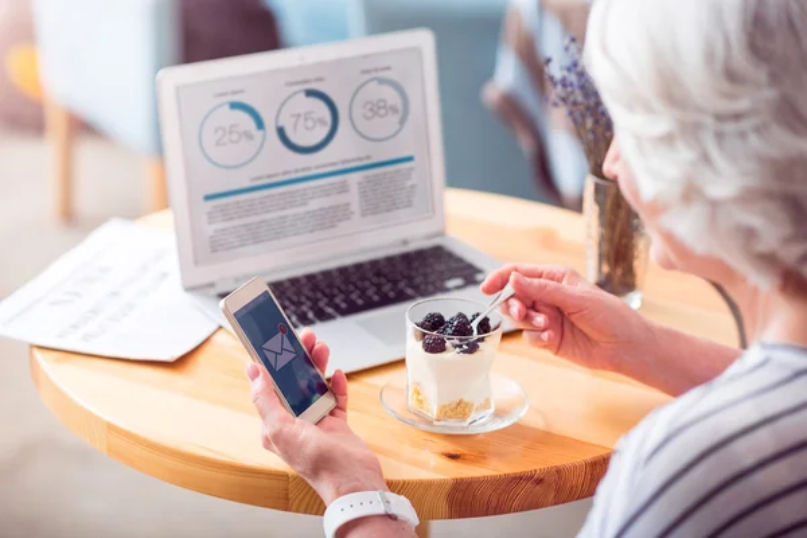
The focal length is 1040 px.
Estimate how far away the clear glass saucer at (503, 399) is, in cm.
112.0
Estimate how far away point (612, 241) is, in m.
1.393
